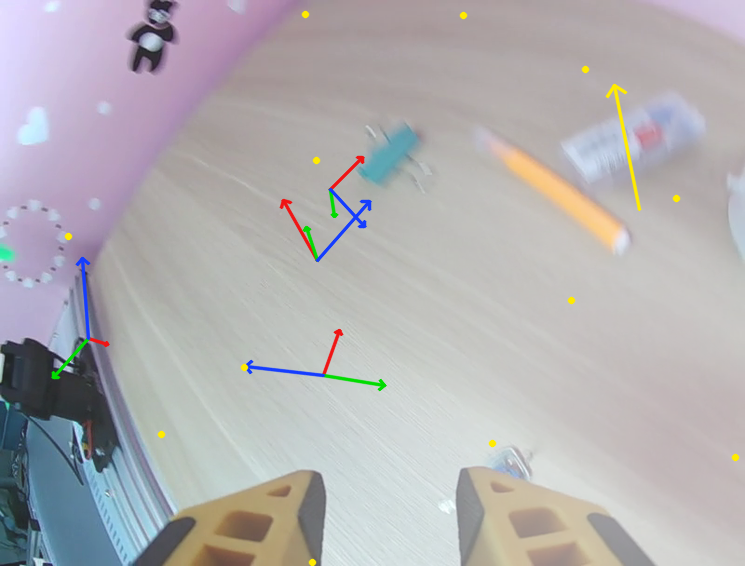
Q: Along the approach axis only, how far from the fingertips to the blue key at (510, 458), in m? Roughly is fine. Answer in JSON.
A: {"value_m": 0.07}
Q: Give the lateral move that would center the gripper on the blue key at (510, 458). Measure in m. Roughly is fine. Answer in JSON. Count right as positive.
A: {"right_m": 0.06}
